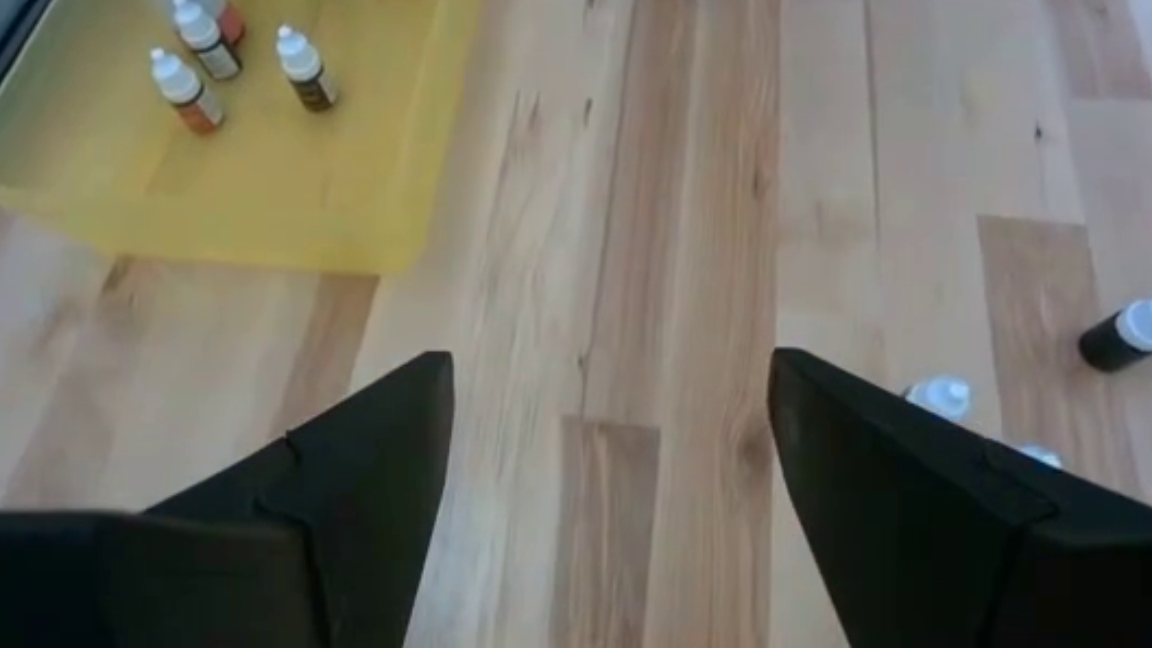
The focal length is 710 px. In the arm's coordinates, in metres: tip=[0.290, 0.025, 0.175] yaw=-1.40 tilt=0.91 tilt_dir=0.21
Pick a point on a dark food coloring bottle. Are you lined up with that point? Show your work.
Dark food coloring bottle: pixel (1146, 328)
Spot straight below the gripper: (610, 571)
Gap right in the image ≈ 0.198 m
Gap up in the image ≈ 0.073 m
Image right, in the arm's axes = (cos(yaw), sin(yaw)) = (cos(-1.40), sin(-1.40)) = (0.170, -0.985)
Image up, in the arm's axes = (-sin(yaw), cos(yaw)) = (0.985, 0.170)
Move = gap right * image right + gap up * image up = 0.198 * (0.170, -0.985) + 0.073 * (0.985, 0.170) = (0.106, -0.183) m
New position = tip + move = (0.290, 0.025) + (0.106, -0.183) = (0.396, -0.158) m
Distance to move = sqrt(0.106^2 + (-0.183)^2) = 0.211 m
Lined up (within 0.02 m)? 0.211 >= 0.02, so no
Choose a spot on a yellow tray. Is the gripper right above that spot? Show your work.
Yellow tray: pixel (302, 188)
Spot straight below the gripper: (610, 571)
Gap right in the image ≈ -0.142 m
Gap up in the image ≈ 0.172 m
Image right, in the arm's axes = (cos(yaw), sin(yaw)) = (cos(-1.40), sin(-1.40)) = (0.170, -0.985)
Image up, in the arm's axes = (-sin(yaw), cos(yaw)) = (0.985, 0.170)
Move = gap right * image right + gap up * image up = -0.142 * (0.170, -0.985) + 0.172 * (0.985, 0.170) = (0.145, 0.169) m
New position = tip + move = (0.290, 0.025) + (0.145, 0.169) = (0.435, 0.194) m
Distance to move = sqrt(0.145^2 + 0.169^2) = 0.223 m
Lined up (within 0.02 m)? 0.223 >= 0.02, so no
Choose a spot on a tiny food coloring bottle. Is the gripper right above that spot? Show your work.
Tiny food coloring bottle: pixel (297, 55)
Spot straight below the gripper: (610, 571)
Gap right in the image ≈ -0.137 m
Gap up in the image ≈ 0.217 m
Image right, in the arm's axes = (cos(yaw), sin(yaw)) = (cos(-1.40), sin(-1.40)) = (0.170, -0.985)
Image up, in the arm's axes = (-sin(yaw), cos(yaw)) = (0.985, 0.170)
Move = gap right * image right + gap up * image up = -0.137 * (0.170, -0.985) + 0.217 * (0.985, 0.170) = (0.190, 0.172) m
New position = tip + move = (0.290, 0.025) + (0.190, 0.172) = (0.480, 0.197) m
Distance to move = sqrt(0.190^2 + 0.172^2) = 0.256 m
Lined up (within 0.02 m)? 0.256 >= 0.02, so no
